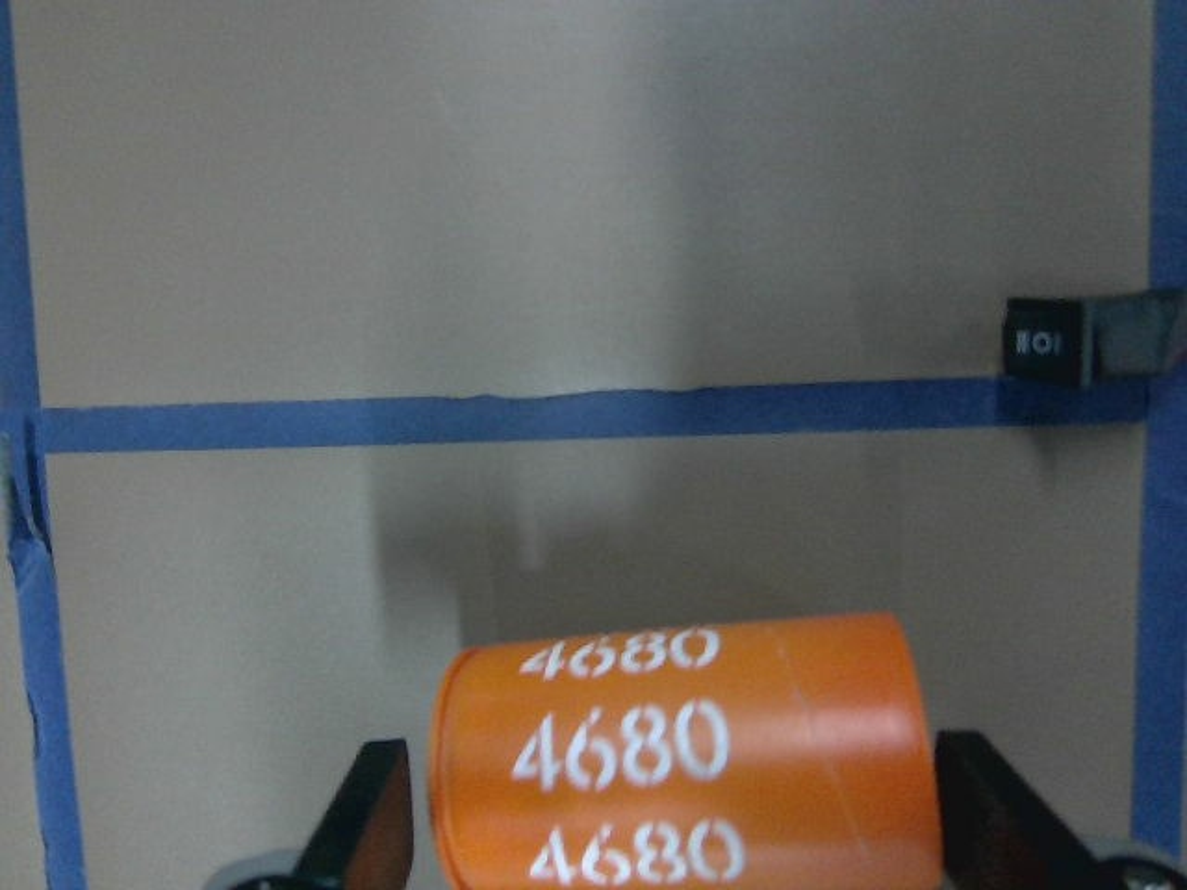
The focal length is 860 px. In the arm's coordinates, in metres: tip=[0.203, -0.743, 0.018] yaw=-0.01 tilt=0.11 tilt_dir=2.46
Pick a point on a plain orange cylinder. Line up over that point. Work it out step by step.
Plain orange cylinder: at (714, 755)
Going straight down, the gripper lands at: (665, 756)
Error right in the picture ≈ 0.008 m
Error up in the picture ≈ 0.013 m
Picture right, in the arm's axes = (cos(yaw), sin(yaw)) = (cos(-0.01), sin(-0.01)) = (1.000, -0.010)
Picture up, in the arm's axes = (-sin(yaw), cos(yaw)) = (0.010, 1.000)
Move = error right * picture right + error up * picture up = 0.008 * (1.000, -0.010) + 0.013 * (0.010, 1.000) = (0.008, 0.013) m
Goal = tip + move = (0.203, -0.743) + (0.008, 0.013) = (0.211, -0.730) m
Distance to move = sqrt(0.008^2 + 0.013^2) = 0.015 m
Lined up already (within 0.02 m)? 0.015 < 0.02, so yes
